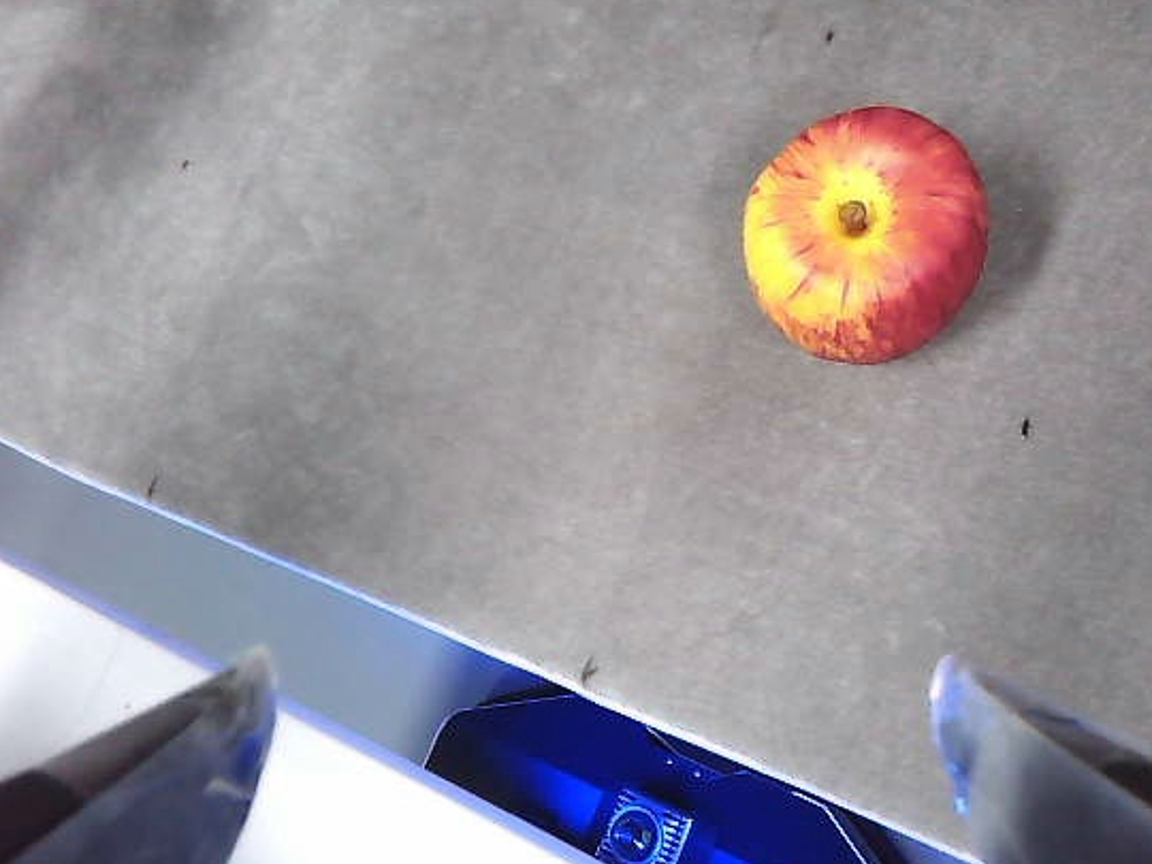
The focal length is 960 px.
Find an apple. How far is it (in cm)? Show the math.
Location: (867, 214)
Edge pixels: (784, 149), (951, 317)
Span in the image = √((951 - 784)² + (317 - 149)²) = 237 px
Actual span ≈ 6.8 cm
Distance = focal length × actual span / span in the image = 960 × 6.8 / 237 = 27.5 cm
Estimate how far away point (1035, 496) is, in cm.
29.5
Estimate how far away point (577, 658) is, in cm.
33.4
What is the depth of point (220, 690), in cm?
11.6
